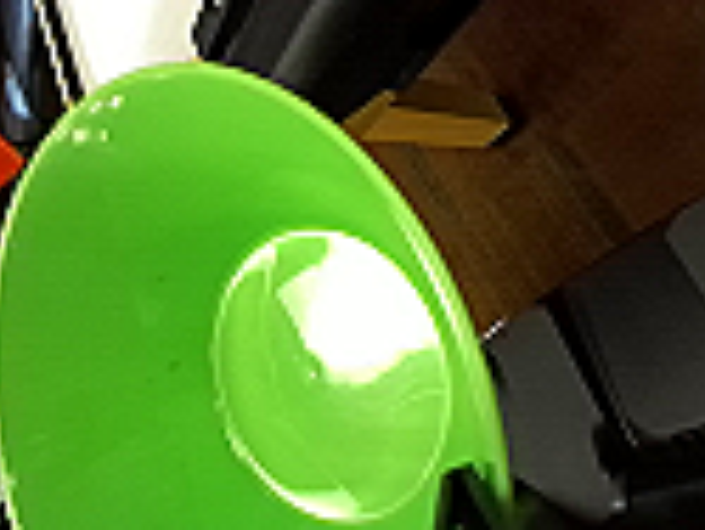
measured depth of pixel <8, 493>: 17.3 centimeters.
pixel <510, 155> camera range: 103.7 centimeters.
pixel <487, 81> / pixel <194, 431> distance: 103.9 centimeters.
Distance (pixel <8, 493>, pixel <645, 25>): 99.8 centimeters.
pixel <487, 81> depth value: 106.4 centimeters.
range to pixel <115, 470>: 18.4 centimeters.
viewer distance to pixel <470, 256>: 114.7 centimeters.
